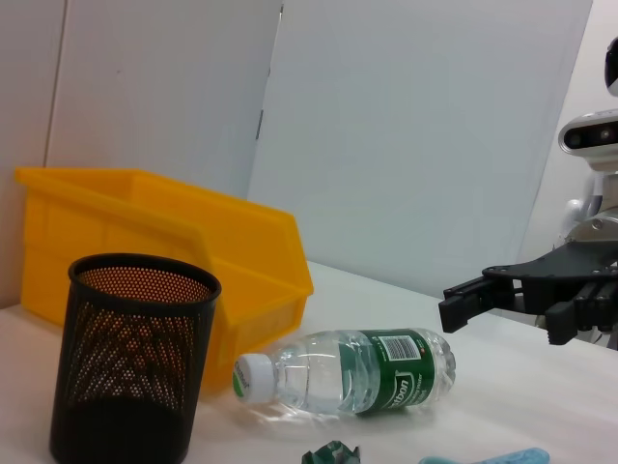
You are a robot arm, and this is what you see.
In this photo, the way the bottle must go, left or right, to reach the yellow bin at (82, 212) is left.
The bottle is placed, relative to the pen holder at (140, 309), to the right in this shot.
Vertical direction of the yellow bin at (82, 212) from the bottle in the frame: up
